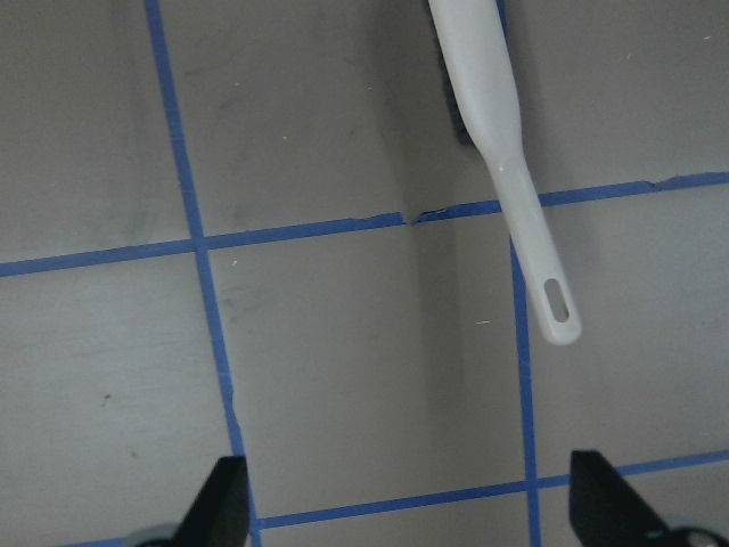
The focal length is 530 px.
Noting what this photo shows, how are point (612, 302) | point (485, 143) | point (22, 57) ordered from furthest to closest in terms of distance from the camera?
point (612, 302), point (22, 57), point (485, 143)

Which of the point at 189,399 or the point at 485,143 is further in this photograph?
the point at 189,399

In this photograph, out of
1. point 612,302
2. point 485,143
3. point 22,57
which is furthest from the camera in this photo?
point 612,302

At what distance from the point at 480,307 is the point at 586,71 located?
190 millimetres

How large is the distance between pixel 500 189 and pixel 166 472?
0.342 meters

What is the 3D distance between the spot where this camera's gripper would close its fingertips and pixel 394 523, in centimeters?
32.8

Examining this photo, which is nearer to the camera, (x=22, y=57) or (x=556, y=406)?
(x=22, y=57)

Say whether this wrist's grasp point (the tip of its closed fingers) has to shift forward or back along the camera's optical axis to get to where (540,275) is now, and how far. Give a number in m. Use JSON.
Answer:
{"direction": "forward", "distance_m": 0.166}

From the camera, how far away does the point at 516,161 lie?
330mm

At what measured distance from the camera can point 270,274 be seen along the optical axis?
1.310 feet

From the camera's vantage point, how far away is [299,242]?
0.396 meters

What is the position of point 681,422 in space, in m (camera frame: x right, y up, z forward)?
(0.263, -0.129, 0.444)

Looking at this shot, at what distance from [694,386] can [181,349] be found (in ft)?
1.376

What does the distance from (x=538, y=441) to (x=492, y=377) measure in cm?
7.1

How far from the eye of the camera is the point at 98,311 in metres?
0.398

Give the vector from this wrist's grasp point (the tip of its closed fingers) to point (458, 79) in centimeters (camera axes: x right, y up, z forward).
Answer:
(4.3, 17.8, 16.6)

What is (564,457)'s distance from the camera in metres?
0.445

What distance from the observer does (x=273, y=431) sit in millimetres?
425

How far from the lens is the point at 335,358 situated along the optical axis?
0.416 m

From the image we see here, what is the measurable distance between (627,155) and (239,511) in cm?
37.5

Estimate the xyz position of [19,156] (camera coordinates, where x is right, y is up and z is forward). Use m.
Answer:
(-0.250, 0.081, 0.373)

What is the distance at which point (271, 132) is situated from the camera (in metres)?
0.379

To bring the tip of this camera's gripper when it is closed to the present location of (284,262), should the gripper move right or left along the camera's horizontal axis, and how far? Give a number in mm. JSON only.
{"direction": "left", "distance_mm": 77}

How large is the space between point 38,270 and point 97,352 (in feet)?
0.244

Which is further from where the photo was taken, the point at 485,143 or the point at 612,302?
the point at 612,302

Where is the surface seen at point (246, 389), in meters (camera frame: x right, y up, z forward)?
(-0.099, -0.094, 0.417)

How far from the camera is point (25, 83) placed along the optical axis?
14.30 inches
